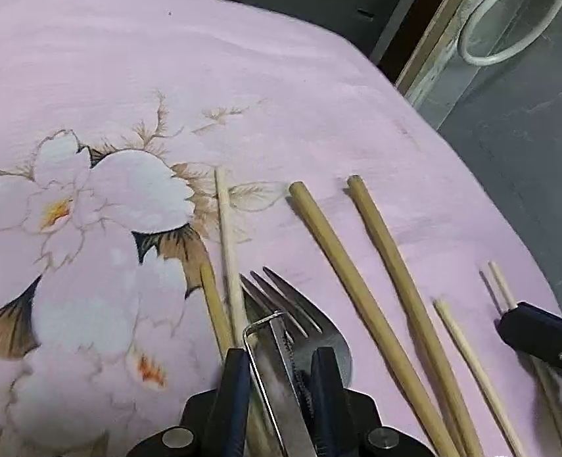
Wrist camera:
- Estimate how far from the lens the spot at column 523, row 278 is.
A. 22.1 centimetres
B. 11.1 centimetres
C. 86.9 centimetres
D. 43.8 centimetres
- A
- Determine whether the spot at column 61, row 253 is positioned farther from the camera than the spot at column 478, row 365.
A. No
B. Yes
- A
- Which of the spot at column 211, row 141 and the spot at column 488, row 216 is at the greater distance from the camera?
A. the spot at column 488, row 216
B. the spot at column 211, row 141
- A
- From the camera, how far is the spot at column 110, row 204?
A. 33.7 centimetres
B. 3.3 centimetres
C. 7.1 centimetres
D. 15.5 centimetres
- D
